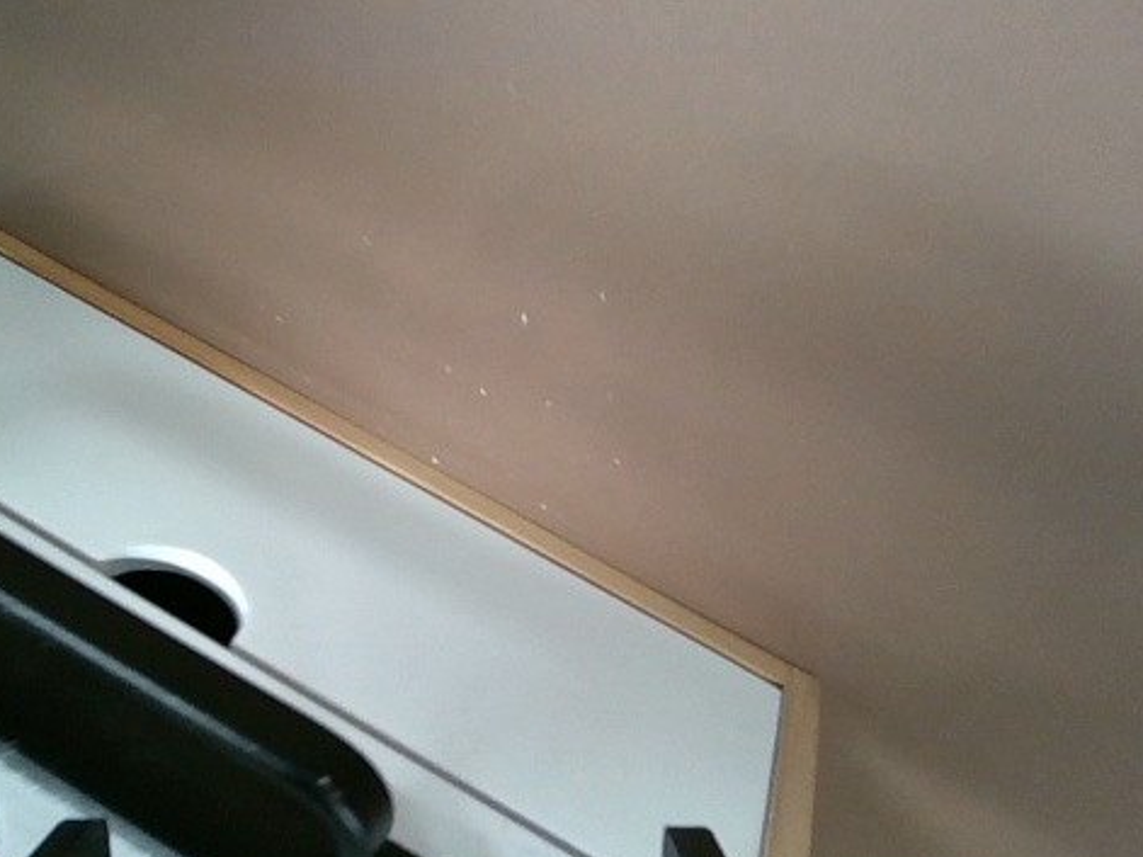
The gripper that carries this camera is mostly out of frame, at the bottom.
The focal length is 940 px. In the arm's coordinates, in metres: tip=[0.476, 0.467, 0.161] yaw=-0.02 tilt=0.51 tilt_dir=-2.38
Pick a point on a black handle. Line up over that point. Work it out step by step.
Black handle: pixel (243, 785)
Where the gripper would land: (600, 482)
Error right in the image ≈ -0.042 m
Error up in the image ≈ -0.012 m
Image right, in the arm's axes = (cos(yaw), sin(yaw)) = (cos(-0.02), sin(-0.02)) = (1.000, -0.020)
Image up, in the arm's axes = (-sin(yaw), cos(yaw)) = (0.020, 1.000)
Move = error right × image right + error up × image up = -0.042 × (1.000, -0.020) + (-0.012) × (0.020, 1.000) = (-0.042, -0.011) m
Target = tip + move = (0.476, 0.467) + (-0.042, -0.011) = (0.434, 0.456) m
Length of the move = √((-0.042)² + (-0.011)²) = 0.043 m
Lined up to begin with (within 0.02 m)? 0.043 ≥ 0.02, so no
